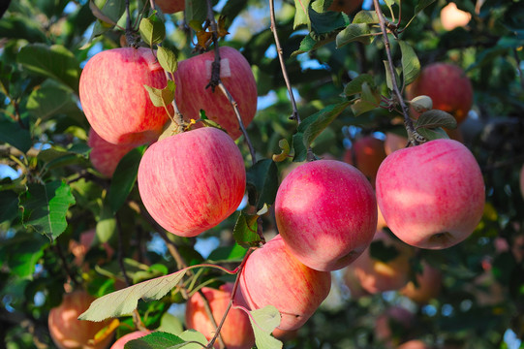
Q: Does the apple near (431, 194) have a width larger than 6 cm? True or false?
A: true
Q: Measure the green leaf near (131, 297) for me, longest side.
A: 9 cm
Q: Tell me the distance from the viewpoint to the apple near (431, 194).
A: 57 cm
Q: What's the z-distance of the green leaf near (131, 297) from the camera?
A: 63 cm
